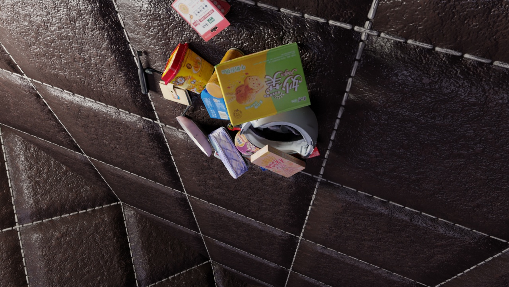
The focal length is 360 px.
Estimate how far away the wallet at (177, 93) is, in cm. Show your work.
Edges: (159, 81), (191, 104)
Actual size parallel to the image plane: about 13.9 cm
Size in pixels = sqrt((191 - 159)^2 + (104 - 81)^2) = 39 px
Depth = focal length * actual size / size in pixels = 360 * 13.9 / 39 = 128.3 cm
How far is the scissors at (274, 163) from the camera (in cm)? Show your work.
Edges: (253, 153), (298, 172)
Actual size parallel to the image plane: about 15.8 cm
Size in pixels = sqrt((298 - 253)^2 + (172 - 153)^2) = 49 px
Depth = focal length * actual size / size in pixels = 360 * 15.8 / 49 = 116.1 cm
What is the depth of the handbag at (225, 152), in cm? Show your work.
Edges: (214, 130), (241, 175)
Actual size parallel to the image plane: about 19.4 cm
Size in pixels = sqrt((241 - 214)^2 + (175 - 130)^2) = 52 px
Depth = focal length * actual size / size in pixels = 360 * 19.4 / 52 = 134.3 cm
